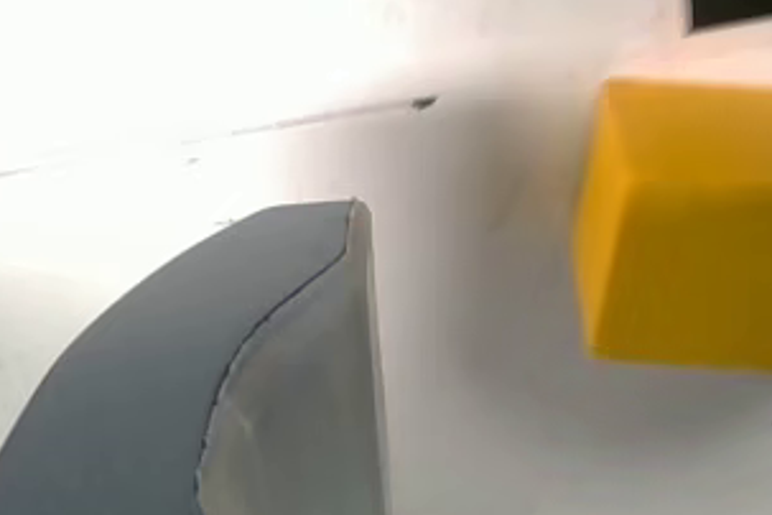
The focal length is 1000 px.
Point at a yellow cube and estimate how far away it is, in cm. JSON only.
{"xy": [724, 189], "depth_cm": 16.4}
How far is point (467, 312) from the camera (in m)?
0.234
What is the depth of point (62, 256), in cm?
23.2
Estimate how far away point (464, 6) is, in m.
0.190
